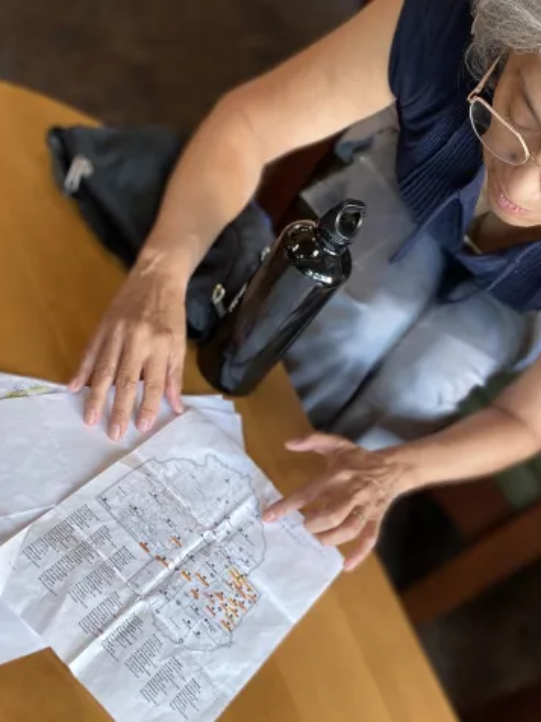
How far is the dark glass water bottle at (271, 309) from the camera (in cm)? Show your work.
Endpoints: (361, 201), (210, 383)
Physical size ~ 22.5 cm
Size in the image = sqrt((361 - 210)**2 + (383 - 201)**2) = 236 px
Focal length ~ 870 px
Depth = focal length * physical size / size in the image = 870 * 22.5 / 236 = 82.9 cm
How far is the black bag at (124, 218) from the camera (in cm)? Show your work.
Endpoints: (61, 127), (228, 304)
Physical size ~ 27.4 cm
Size in the image = sqrt((228 - 61)**2 + (304 - 127)**2) = 243 px
Depth = focal length * physical size / size in the image = 870 * 27.4 / 243 = 98.1 cm
